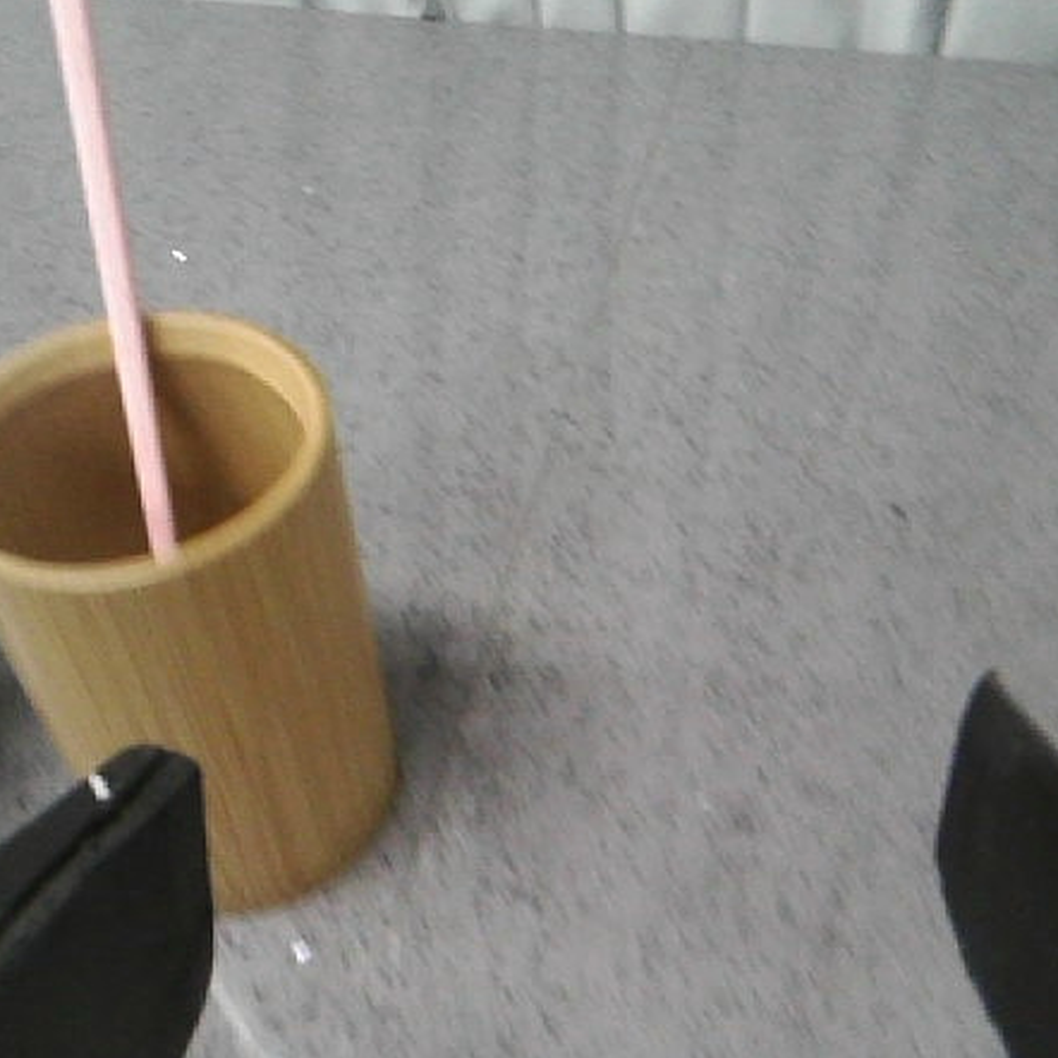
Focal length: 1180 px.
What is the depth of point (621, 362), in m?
0.466
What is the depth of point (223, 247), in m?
0.532
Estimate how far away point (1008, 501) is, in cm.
40.7
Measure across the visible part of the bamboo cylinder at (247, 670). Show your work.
Actual size: about 14.8 cm
Opposite edges: (64, 331), (348, 857)
Size in the image = sqrt((348 - 64)^2 + (857 - 331)^2) = 598 px
